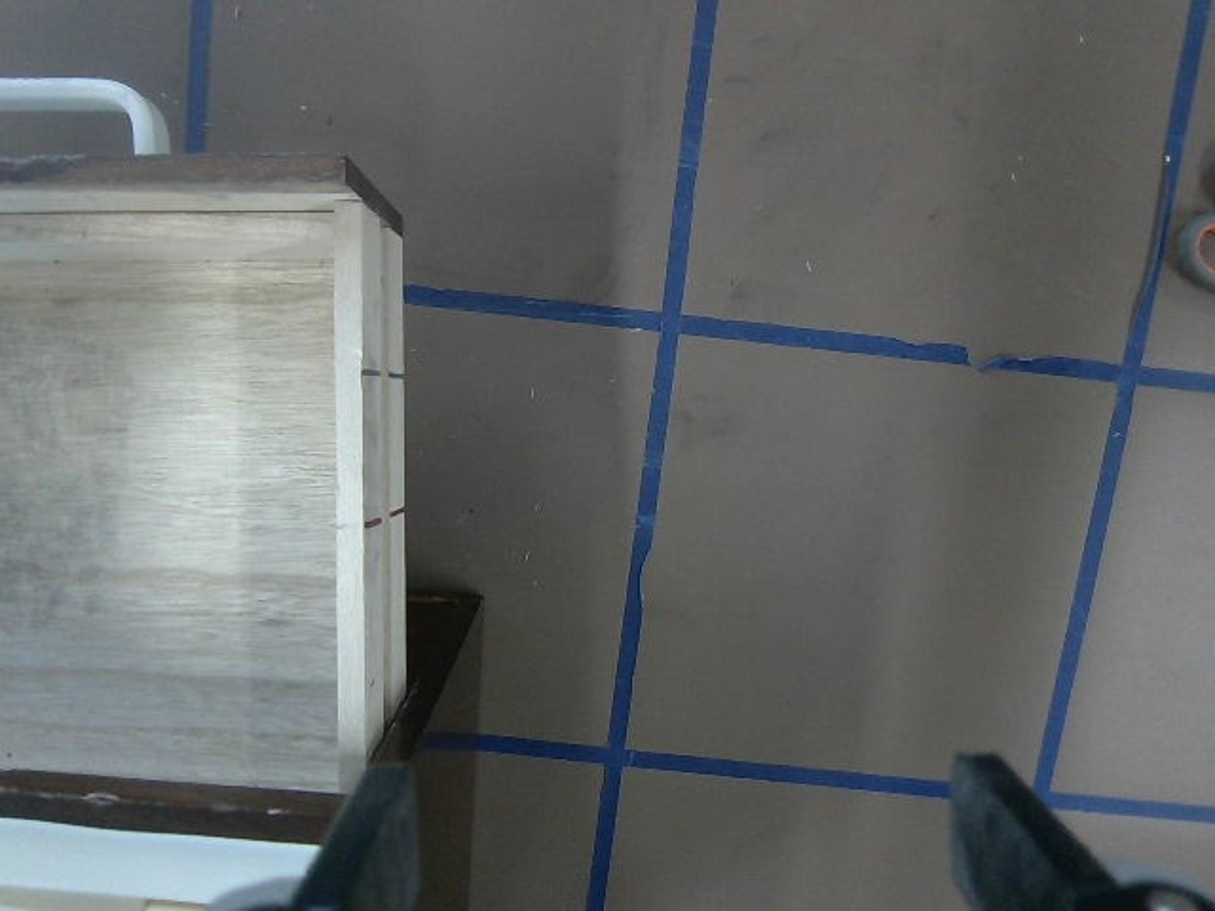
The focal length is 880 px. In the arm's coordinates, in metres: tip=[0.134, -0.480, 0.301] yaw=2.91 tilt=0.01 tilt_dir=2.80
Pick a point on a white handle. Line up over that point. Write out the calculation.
White handle: pixel (19, 93)
Spot straight below the gripper: (635, 507)
Error right in the image ≈ -0.209 m
Error up in the image ≈ 0.172 m
Image right, in the arm's axes = (cos(yaw), sin(yaw)) = (cos(2.91), sin(2.91)) = (-0.973, 0.230)
Image up, in the arm's axes = (-sin(yaw), cos(yaw)) = (-0.230, -0.973)
Move = error right × image right + error up × image up = -0.209 × (-0.973, 0.230) + 0.172 × (-0.230, -0.973) = (0.164, -0.215) m
Target = tip + move = (0.134, -0.480) + (0.164, -0.215) = (0.298, -0.695) m
Length of the move = √(0.164² + (-0.215)²) = 0.270 m
Lined up already (within 0.02 m)? 0.270 ≥ 0.02, so no
